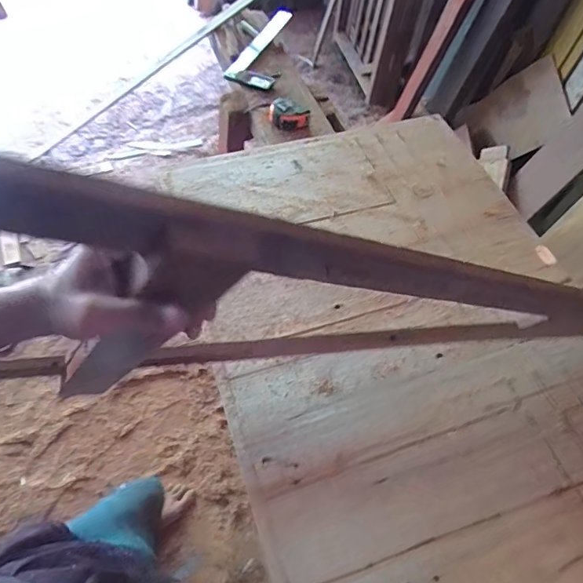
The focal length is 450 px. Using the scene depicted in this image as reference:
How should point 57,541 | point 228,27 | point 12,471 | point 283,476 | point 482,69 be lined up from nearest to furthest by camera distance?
point 57,541, point 283,476, point 228,27, point 12,471, point 482,69

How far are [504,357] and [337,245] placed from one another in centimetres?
47.0

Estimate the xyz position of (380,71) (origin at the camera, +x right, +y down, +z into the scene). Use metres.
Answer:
(0.351, -0.864, 1.760)

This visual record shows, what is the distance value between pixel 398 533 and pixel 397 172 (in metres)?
0.599

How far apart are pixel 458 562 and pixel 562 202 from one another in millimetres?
1095

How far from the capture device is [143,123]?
72.94 inches

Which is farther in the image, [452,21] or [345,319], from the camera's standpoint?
[452,21]

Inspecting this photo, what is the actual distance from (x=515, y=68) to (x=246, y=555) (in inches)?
61.11

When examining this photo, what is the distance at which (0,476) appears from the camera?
1.192m

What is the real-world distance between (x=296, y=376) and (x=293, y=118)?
0.552 meters

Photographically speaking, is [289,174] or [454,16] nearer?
[289,174]

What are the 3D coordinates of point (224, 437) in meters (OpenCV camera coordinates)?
(-0.195, 0.428, 1.318)

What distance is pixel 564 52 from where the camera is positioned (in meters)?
1.205

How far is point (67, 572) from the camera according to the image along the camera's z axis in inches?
16.61

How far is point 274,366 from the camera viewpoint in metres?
0.638

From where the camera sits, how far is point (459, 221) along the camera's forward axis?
2.610 feet

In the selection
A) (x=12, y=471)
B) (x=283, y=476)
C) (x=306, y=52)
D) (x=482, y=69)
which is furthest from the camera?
(x=306, y=52)

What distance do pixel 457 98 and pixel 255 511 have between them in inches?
54.48

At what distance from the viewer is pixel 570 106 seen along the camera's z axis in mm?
1225

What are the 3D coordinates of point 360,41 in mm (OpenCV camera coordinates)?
(280, -1009, 1818)

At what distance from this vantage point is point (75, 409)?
1297 millimetres

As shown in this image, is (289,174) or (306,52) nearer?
(289,174)

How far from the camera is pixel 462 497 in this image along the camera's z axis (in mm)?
560
